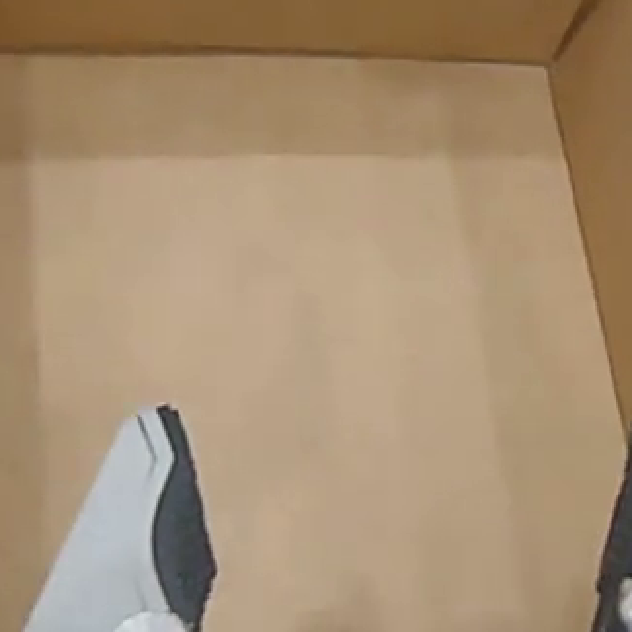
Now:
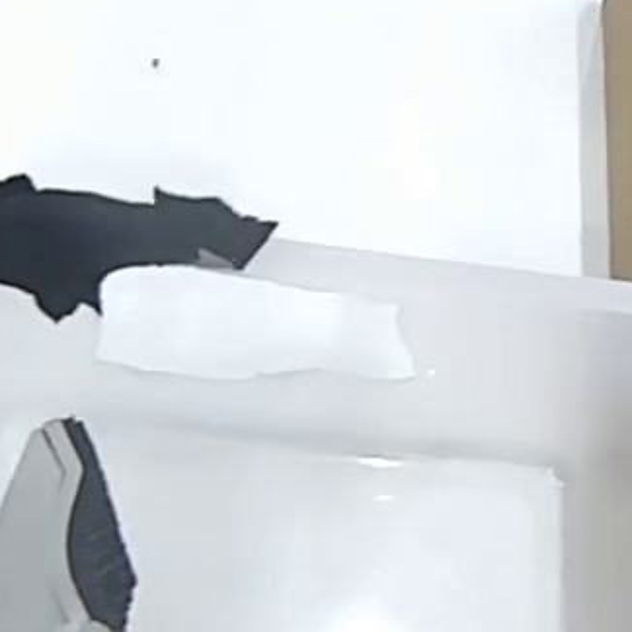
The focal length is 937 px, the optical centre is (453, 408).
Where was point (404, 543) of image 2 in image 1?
out of view
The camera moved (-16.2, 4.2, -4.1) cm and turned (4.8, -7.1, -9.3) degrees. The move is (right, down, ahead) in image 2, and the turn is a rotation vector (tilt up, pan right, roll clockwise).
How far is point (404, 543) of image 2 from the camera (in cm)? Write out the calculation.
In image 1: out of view, so can't triangulate
Depth ≈ 28.1 cm
